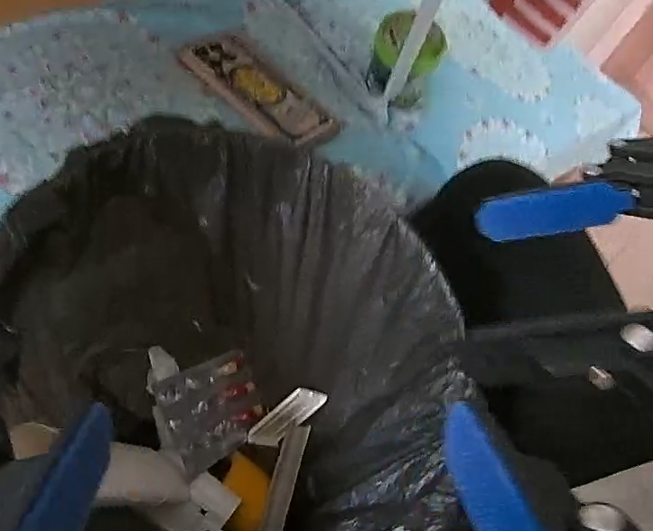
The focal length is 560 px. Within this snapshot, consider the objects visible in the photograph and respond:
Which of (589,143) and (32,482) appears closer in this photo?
(32,482)

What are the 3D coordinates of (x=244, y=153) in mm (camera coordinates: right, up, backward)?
(-39, 55, -263)

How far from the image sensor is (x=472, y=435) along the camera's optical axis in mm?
102

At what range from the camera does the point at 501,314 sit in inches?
14.35

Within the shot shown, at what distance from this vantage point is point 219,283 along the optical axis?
32.1 cm

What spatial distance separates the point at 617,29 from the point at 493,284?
1.53 m

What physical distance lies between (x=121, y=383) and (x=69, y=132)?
20.6 centimetres

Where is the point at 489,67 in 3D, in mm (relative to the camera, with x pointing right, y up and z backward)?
(223, 264, -690)

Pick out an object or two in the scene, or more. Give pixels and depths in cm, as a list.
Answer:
- black bag (357, 280): 29.8 cm
- flat grey strip (284, 474): 32.2 cm
- green can (389, 34): 52.2 cm
- flat printed box (257, 90): 50.0 cm
- pill blister pack (208, 397): 33.0 cm

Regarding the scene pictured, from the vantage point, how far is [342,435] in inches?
12.44

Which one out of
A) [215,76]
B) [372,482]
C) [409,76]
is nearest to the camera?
[372,482]

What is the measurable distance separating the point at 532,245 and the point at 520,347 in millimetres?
278

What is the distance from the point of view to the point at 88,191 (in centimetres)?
22.4

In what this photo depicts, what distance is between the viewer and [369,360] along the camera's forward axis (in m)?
0.31

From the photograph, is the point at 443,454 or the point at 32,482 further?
the point at 443,454

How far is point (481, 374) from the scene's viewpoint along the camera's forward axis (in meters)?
0.14

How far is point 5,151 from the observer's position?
367mm

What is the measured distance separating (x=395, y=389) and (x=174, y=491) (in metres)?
0.13
